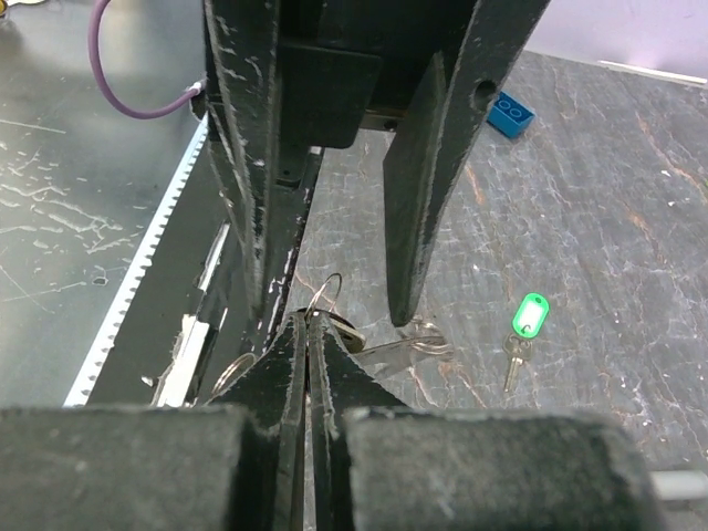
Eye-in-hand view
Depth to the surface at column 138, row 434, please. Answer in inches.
about 1.3 in
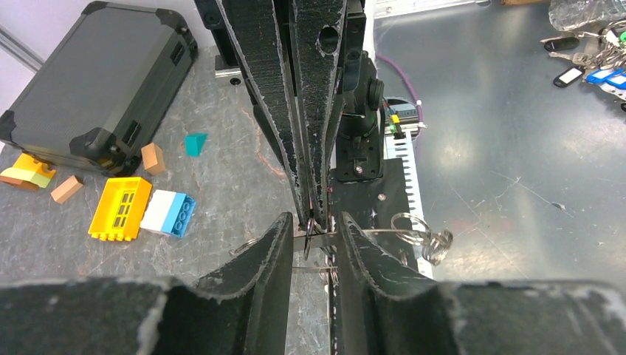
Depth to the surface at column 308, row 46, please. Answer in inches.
about 4.6 in
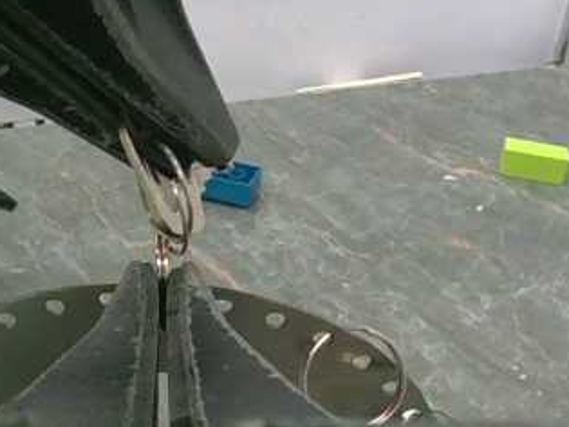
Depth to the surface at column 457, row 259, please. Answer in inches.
about 22.5 in
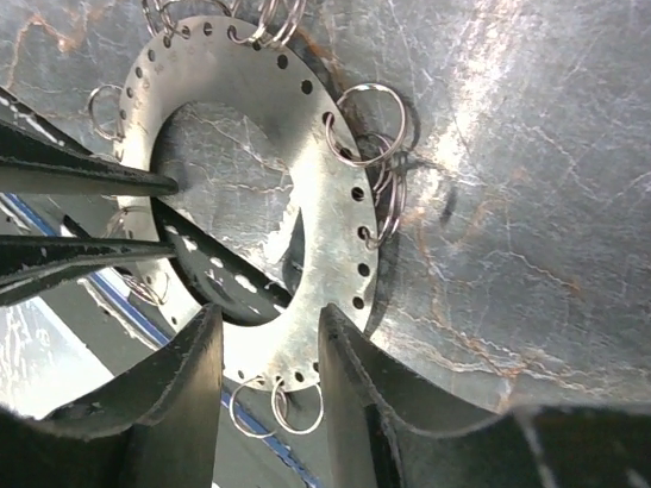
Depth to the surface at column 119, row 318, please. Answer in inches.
about 10.1 in
